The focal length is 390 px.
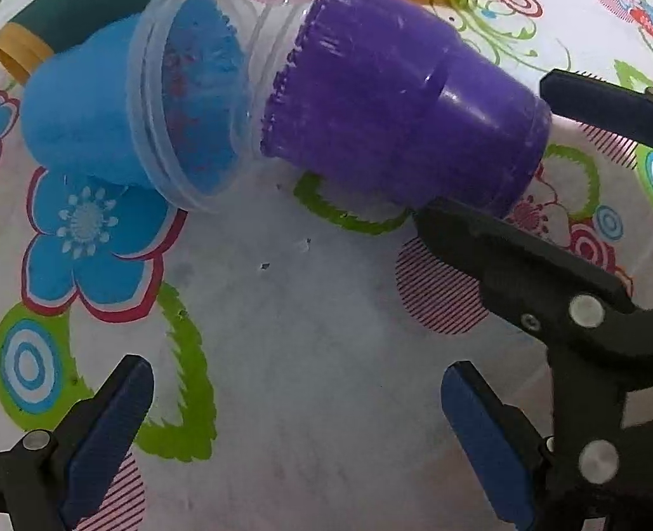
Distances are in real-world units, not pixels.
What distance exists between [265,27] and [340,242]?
0.254 feet

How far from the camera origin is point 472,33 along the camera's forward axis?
0.555ft

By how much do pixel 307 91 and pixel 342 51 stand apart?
0.014 meters

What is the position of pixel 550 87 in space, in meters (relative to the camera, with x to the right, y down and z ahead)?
(0.090, -0.068, 0.123)

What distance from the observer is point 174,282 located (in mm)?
135

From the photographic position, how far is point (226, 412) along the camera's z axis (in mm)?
122

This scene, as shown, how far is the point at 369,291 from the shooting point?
0.437ft

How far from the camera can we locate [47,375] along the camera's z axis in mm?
124

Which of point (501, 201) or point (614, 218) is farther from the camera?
point (614, 218)

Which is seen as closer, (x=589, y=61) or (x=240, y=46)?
(x=240, y=46)

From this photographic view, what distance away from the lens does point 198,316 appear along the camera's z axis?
13.1 cm

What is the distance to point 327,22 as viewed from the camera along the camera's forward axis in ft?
0.270

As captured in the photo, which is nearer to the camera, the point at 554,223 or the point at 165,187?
the point at 165,187

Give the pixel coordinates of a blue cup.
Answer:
(119, 108)

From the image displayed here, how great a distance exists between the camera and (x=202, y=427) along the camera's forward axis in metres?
0.121

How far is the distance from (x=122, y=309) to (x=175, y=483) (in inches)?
2.66

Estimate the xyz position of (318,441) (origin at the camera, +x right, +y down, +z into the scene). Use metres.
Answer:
(-0.002, 0.058, 0.119)

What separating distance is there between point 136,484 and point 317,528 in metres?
0.067
